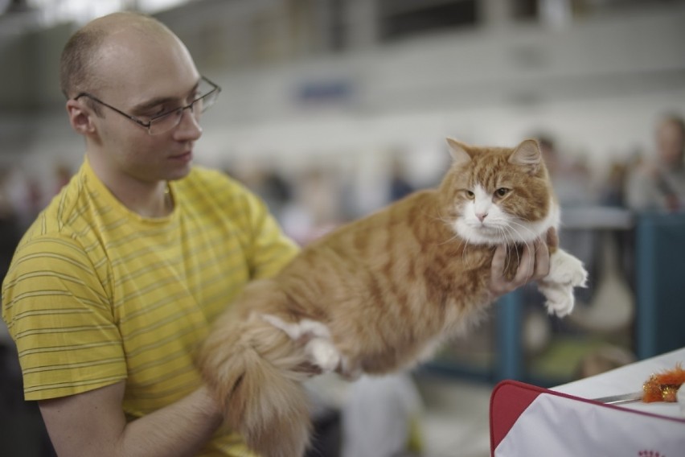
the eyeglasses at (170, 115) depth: 109 centimeters
